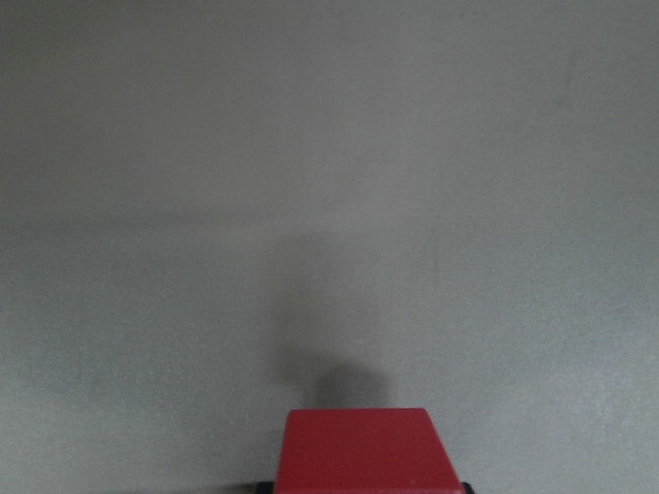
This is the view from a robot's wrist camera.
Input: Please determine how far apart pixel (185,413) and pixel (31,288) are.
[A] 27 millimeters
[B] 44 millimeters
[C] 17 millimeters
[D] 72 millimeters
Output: [D]
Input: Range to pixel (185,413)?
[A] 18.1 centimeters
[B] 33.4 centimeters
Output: [A]
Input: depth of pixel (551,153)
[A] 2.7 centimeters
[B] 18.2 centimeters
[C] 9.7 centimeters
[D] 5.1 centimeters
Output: [B]
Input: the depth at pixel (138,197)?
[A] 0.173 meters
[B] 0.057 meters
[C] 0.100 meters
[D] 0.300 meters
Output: [A]
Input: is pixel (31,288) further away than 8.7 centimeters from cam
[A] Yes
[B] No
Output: [A]
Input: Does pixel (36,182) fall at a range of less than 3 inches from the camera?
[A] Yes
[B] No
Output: [B]
